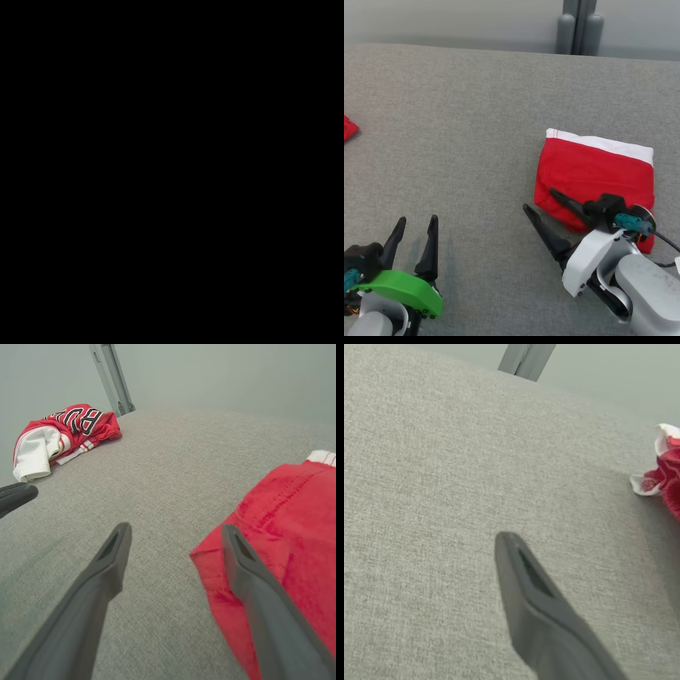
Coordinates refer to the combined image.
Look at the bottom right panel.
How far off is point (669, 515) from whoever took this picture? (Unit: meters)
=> 0.296
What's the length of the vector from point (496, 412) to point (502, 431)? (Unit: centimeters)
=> 2.7
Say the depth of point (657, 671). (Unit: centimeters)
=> 19.7
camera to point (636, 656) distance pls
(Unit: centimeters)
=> 19.8
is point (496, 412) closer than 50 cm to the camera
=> Yes
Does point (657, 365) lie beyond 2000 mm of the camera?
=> No
